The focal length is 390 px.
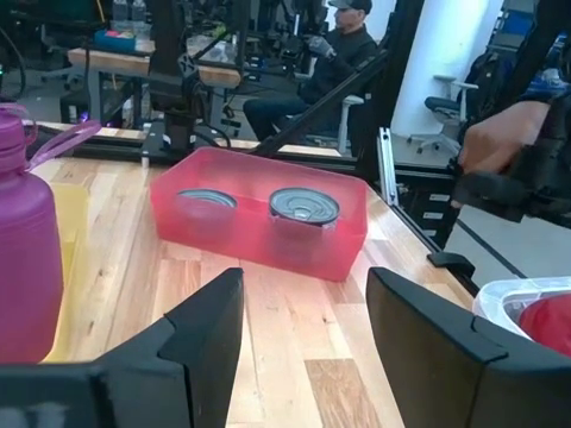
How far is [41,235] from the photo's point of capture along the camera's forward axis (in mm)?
237

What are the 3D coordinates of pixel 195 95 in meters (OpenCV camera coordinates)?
(-0.151, -0.198, 0.641)

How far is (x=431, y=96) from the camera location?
149.99 inches

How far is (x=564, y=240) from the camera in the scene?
284.4cm

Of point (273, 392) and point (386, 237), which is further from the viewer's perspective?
point (386, 237)

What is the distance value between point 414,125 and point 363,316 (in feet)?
12.582

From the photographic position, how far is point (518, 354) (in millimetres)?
60

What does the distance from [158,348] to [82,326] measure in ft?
1.035

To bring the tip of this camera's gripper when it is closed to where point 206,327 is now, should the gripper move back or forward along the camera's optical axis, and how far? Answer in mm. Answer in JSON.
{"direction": "back", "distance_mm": 41}

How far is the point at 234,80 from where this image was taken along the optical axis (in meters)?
1.847

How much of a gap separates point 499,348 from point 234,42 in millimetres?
2347

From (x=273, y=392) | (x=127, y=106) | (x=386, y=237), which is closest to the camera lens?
(x=273, y=392)

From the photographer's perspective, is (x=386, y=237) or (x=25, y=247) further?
(x=386, y=237)

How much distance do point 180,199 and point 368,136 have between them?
42.3 cm

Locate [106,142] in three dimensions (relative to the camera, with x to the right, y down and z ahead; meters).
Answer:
(-0.327, -0.132, 0.694)

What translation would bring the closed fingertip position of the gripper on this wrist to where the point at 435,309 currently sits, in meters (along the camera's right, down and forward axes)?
(0.023, -0.001, -0.031)

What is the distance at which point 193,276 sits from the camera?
41.3cm

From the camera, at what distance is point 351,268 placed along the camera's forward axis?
18.84 inches

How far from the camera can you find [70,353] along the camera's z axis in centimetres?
29.9

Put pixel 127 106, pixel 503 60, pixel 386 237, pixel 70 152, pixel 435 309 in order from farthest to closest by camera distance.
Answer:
1. pixel 503 60
2. pixel 127 106
3. pixel 70 152
4. pixel 386 237
5. pixel 435 309

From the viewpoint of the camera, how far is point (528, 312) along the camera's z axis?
0.201 metres

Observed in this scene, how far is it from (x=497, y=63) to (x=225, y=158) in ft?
12.337

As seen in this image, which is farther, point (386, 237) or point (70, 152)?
point (70, 152)

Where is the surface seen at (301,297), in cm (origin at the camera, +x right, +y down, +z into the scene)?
(1.7, 9.0, 41.2)

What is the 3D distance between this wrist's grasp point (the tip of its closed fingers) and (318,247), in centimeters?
32.2

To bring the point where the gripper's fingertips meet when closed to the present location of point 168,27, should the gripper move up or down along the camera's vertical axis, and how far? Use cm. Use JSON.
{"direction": "up", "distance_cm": 29.7}

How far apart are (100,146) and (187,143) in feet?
0.500
